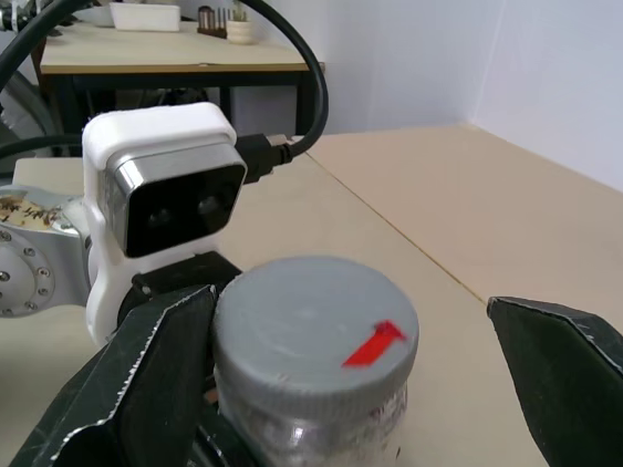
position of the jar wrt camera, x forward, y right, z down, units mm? (95, -1, 15)
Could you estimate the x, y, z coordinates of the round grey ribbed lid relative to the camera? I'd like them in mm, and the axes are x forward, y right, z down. (95, -6, 12)
